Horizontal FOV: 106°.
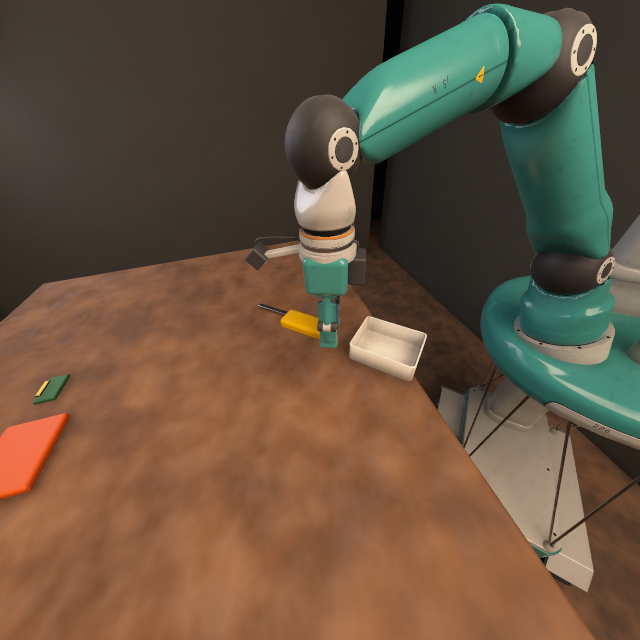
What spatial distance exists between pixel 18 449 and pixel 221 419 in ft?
1.054

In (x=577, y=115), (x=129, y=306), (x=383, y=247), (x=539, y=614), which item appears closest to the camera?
(x=539, y=614)

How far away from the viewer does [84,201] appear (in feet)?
5.691

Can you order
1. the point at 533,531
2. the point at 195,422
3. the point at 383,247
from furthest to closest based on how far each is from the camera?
the point at 383,247 > the point at 533,531 > the point at 195,422

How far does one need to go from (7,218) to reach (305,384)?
102.30 inches

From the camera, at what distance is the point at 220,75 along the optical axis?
1525mm

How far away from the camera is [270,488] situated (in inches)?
13.60

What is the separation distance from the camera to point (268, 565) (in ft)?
0.942

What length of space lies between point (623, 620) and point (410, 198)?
2.347 m

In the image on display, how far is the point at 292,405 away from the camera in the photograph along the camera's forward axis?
0.440m

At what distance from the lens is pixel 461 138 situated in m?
1.446

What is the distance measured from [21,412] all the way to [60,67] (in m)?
2.011

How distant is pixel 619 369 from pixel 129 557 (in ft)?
2.824

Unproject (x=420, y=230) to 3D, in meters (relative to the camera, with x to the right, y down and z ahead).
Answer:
(0.831, -0.740, 2.002)

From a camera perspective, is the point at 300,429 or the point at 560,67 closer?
the point at 560,67

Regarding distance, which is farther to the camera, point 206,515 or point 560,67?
point 206,515

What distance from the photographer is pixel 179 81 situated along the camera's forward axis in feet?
4.906

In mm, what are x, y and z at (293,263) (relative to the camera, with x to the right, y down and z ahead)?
(-92, -196, 840)

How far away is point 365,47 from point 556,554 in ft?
8.984

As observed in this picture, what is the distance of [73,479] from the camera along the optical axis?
1.212 ft

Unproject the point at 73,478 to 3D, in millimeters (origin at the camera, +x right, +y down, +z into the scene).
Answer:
(-377, 242, 370)

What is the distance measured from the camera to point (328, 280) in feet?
0.920
